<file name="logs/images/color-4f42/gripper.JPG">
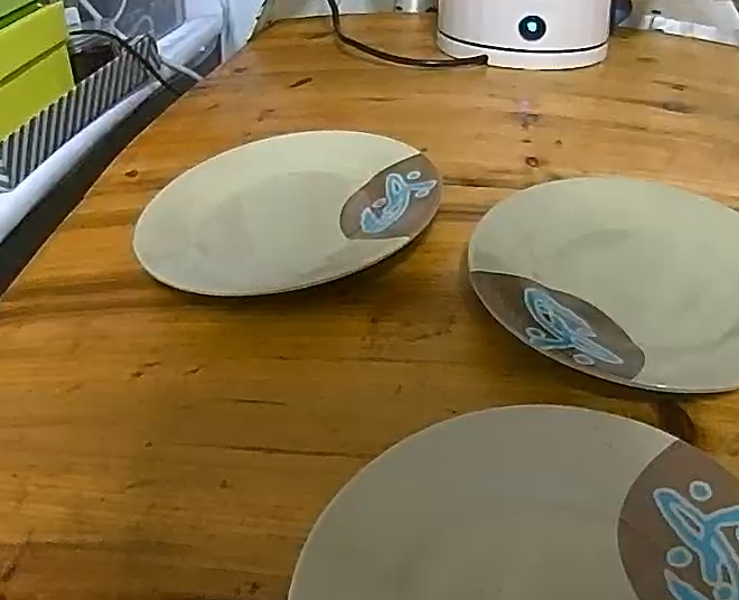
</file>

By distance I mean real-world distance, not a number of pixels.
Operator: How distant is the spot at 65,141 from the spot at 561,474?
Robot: Estimated: 470mm.
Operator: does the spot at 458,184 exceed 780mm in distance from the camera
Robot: No.
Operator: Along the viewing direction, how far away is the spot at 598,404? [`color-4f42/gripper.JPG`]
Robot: The camera is 239mm from the spot at 598,404.
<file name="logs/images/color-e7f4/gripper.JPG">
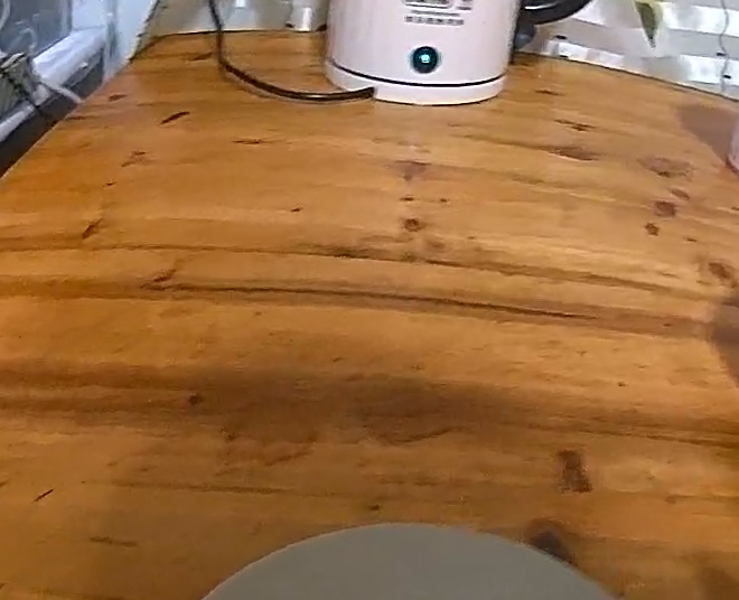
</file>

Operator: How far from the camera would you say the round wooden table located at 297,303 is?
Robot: It's about 312mm away.
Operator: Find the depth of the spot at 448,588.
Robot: 173mm, roughly.
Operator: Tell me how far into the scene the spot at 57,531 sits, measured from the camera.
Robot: The spot at 57,531 sits about 217mm away.
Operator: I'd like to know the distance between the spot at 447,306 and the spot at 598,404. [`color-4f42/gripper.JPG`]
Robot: 80mm
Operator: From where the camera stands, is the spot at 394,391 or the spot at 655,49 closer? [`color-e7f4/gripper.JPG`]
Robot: The spot at 394,391 is closer to the camera.
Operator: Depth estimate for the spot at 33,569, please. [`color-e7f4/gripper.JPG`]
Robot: About 205mm.
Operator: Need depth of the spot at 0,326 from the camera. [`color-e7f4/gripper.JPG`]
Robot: 302mm from the camera.
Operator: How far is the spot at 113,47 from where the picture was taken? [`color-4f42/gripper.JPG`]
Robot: I'd estimate 586mm.
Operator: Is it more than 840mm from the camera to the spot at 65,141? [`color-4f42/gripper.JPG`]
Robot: No.
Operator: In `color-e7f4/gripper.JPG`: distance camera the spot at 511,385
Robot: Roughly 276mm.
